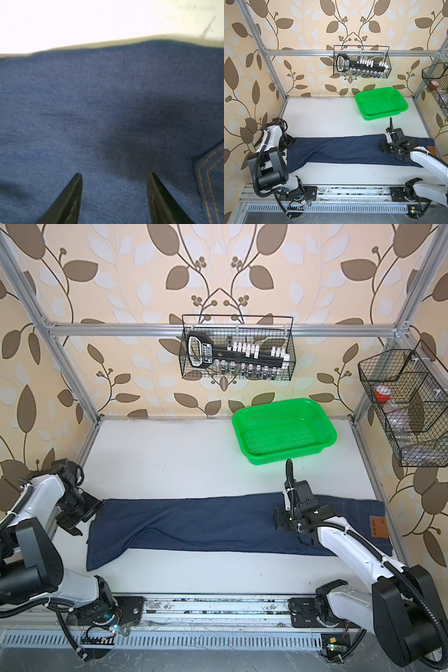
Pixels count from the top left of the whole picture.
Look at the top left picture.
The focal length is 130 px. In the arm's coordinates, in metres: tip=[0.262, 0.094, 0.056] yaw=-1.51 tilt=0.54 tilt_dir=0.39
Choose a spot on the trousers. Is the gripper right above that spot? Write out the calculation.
Trousers: at (86, 106)
Spot straight below the gripper: (119, 161)
Offset right in the picture ≈ -0.037 m
Offset up in the picture ≈ 0.054 m
Picture right, in the arm's axes = (cos(yaw), sin(yaw)) = (cos(-1.51), sin(-1.51)) = (0.061, -0.998)
Picture up, in the arm's axes = (-sin(yaw), cos(yaw)) = (0.998, 0.061)
Move = offset right × picture right + offset up × picture up = -0.037 × (0.061, -0.998) + 0.054 × (0.998, 0.061) = (0.052, 0.040) m
Goal = tip + move = (0.262, 0.094) + (0.052, 0.040) = (0.314, 0.134) m
Length of the move = √(0.052² + 0.040²) = 0.066 m
Lined up (within 0.02 m)? 0.066 ≥ 0.02, so no
